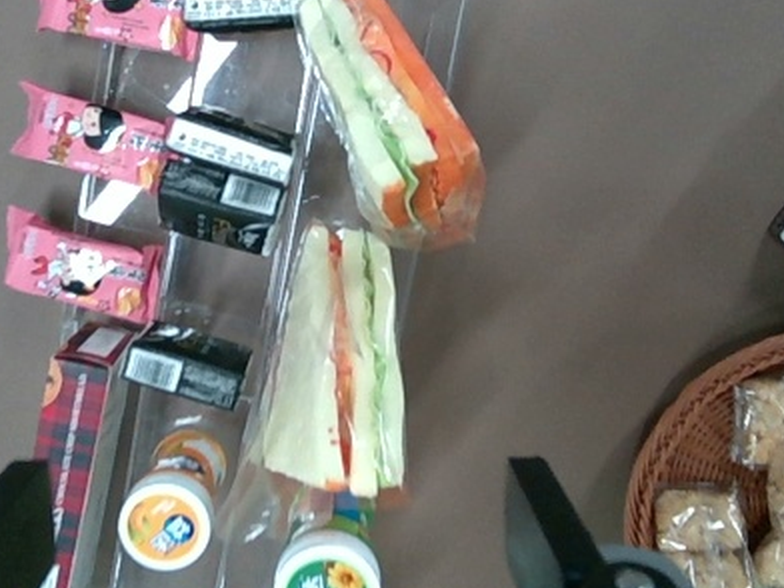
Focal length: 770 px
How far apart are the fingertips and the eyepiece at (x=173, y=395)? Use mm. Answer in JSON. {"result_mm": null}
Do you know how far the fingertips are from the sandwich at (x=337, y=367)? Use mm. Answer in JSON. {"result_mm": 230}
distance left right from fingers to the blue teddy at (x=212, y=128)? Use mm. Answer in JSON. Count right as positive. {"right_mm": null}
